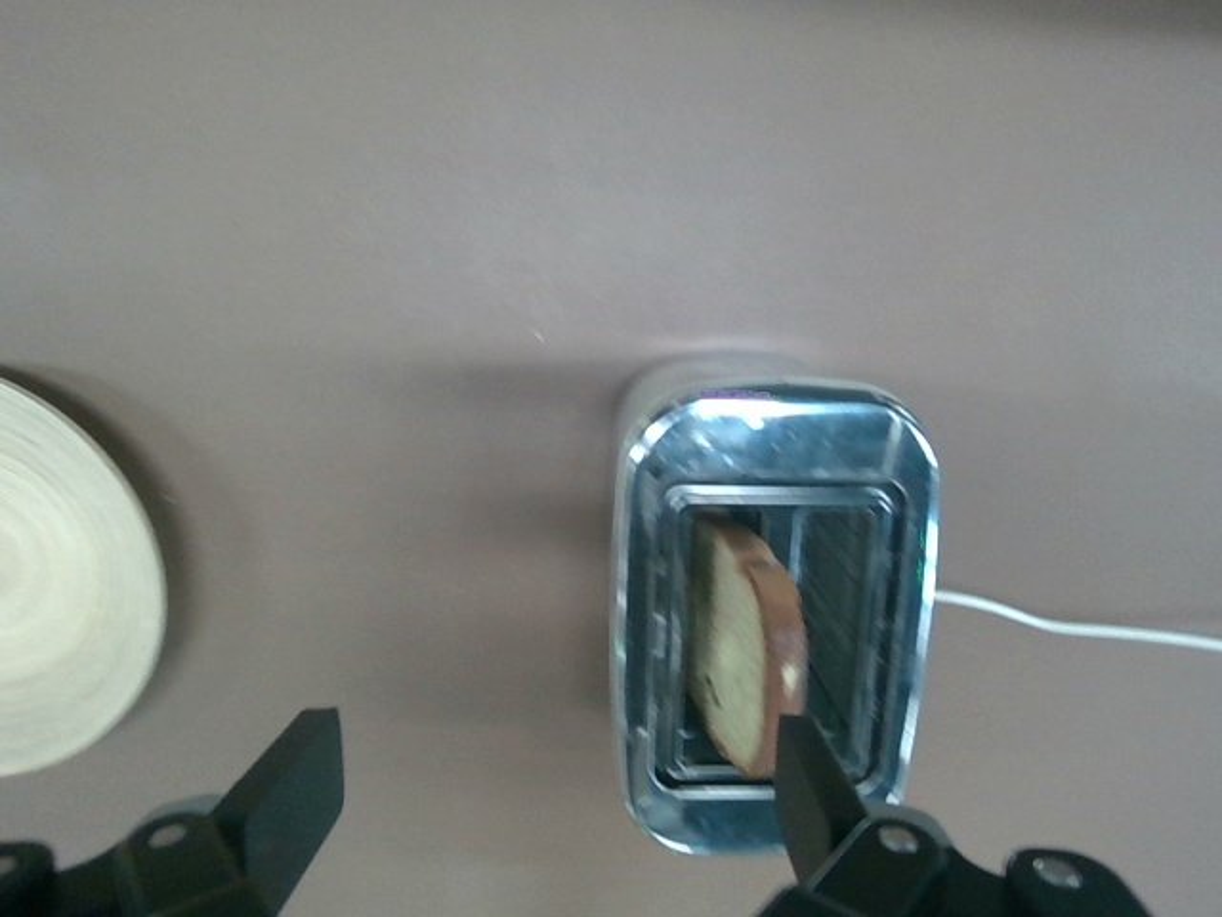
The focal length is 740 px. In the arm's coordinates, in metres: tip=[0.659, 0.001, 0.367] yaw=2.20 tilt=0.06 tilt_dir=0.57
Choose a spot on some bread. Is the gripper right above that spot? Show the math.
Bread: pixel (745, 648)
Going straight down, the gripper lands at: (597, 453)
Gap right in the picture ≈ 0.068 m
Gap up in the picture ≈ -0.051 m
Picture right, in the arm's axes = (cos(yaw), sin(yaw)) = (cos(2.20), sin(2.20)) = (-0.589, 0.808)
Picture up, in the arm's axes = (-sin(yaw), cos(yaw)) = (-0.808, -0.589)
Move = gap right × picture right + gap up × picture up = 0.068 × (-0.589, 0.808) + (-0.051) × (-0.808, -0.589) = (0.001, 0.085) m
New position = tip + move = (0.659, 0.001) + (0.001, 0.085) = (0.660, 0.086) m
Length of the move = √(0.001² + 0.085²) = 0.085 m
Lined up (within 0.02 m)? 0.085 ≥ 0.02, so no
